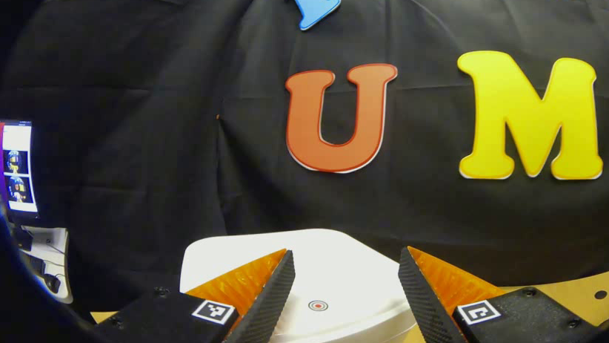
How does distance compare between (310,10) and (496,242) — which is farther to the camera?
(310,10)

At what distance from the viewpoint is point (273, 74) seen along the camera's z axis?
65.9 cm

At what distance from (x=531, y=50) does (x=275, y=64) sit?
699 mm

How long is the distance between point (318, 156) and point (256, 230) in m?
0.377

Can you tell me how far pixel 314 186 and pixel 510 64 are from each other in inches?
22.46

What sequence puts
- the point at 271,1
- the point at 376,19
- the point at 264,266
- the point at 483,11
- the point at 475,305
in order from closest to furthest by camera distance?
the point at 475,305
the point at 264,266
the point at 483,11
the point at 376,19
the point at 271,1

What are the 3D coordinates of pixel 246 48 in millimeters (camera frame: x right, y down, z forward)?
(-223, -465, 700)

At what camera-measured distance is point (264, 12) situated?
2.233 ft

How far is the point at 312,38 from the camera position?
1.915 feet

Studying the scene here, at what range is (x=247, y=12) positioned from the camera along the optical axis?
706 millimetres

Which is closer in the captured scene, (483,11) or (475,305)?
(475,305)

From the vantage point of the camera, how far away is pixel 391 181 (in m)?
0.485

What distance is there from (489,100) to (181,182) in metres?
0.874

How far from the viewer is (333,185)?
0.569m

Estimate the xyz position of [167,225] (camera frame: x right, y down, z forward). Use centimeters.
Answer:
(-47.3, 20.8, 69.2)

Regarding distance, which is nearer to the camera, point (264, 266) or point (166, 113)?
point (264, 266)

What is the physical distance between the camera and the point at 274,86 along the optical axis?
65.8 centimetres

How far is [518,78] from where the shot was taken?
29.4 cm

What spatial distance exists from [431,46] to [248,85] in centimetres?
54.2

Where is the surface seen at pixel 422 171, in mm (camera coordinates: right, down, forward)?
(242, 3, 444)

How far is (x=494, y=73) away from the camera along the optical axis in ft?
1.066

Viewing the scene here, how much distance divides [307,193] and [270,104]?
0.307 metres

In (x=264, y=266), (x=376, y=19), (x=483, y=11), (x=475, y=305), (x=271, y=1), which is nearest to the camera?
(x=475, y=305)
